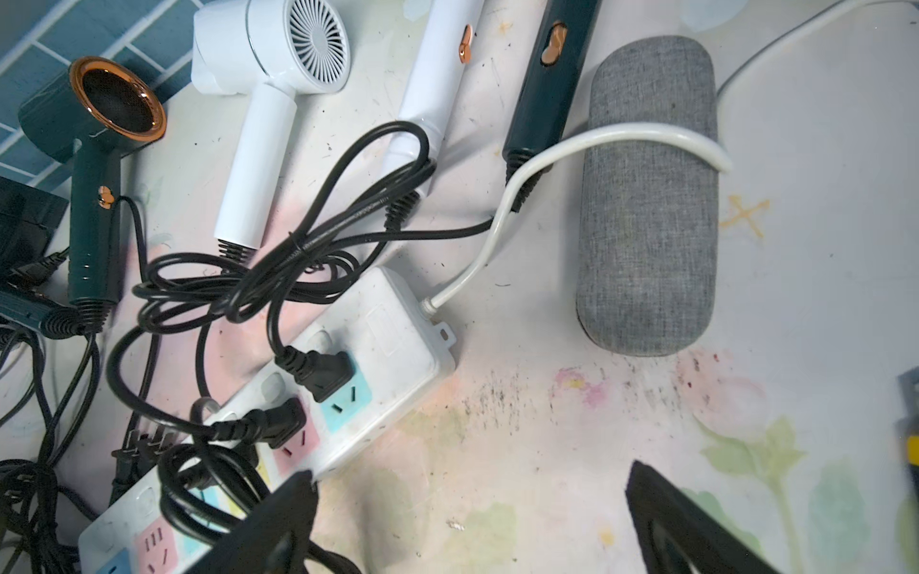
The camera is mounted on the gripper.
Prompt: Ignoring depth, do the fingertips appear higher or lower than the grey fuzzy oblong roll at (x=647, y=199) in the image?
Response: The fingertips are lower in the image.

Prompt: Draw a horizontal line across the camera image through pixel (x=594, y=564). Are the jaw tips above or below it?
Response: In the camera image, the jaw tips are above pixel (x=594, y=564).

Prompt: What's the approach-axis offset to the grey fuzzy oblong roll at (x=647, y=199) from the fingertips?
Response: Still 9.5 centimeters.

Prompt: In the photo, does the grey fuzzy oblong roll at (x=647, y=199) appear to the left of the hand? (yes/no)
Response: no

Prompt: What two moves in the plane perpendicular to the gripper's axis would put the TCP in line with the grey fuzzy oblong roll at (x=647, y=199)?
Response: It's 8.7 centimeters right and 5.8 centimeters up in the gripper's frame.

